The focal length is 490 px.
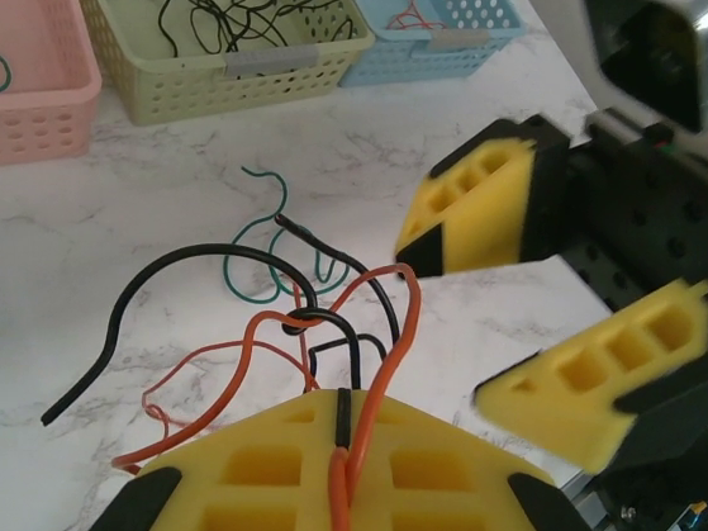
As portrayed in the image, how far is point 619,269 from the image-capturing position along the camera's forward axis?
182mm

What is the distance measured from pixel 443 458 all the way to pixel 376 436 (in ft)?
0.03

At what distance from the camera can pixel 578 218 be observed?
198 millimetres

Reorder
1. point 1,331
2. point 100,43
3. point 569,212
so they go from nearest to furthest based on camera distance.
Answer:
point 569,212, point 1,331, point 100,43

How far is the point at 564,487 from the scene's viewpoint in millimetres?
432

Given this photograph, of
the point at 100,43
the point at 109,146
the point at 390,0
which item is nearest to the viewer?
the point at 100,43

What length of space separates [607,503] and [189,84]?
49.4 centimetres

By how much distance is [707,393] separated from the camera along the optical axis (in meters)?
0.12

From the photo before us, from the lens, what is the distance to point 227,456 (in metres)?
0.07

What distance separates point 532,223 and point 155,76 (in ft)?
0.89

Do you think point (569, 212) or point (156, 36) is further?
point (156, 36)

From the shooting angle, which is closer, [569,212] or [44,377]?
[569,212]

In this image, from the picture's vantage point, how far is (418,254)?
0.18 m

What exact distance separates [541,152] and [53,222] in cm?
31.9

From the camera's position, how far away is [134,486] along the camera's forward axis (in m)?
0.06

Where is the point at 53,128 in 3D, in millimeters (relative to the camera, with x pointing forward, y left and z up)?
(316, 197, 90)

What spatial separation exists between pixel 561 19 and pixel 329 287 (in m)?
0.62

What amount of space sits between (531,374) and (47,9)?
43.9 cm

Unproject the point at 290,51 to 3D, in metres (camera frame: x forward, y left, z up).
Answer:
(0.374, 0.048, 0.163)

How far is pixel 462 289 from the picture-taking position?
46.5 cm

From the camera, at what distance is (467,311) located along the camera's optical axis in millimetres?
457

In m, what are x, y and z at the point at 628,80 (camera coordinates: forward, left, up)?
(0.159, -0.088, 0.059)
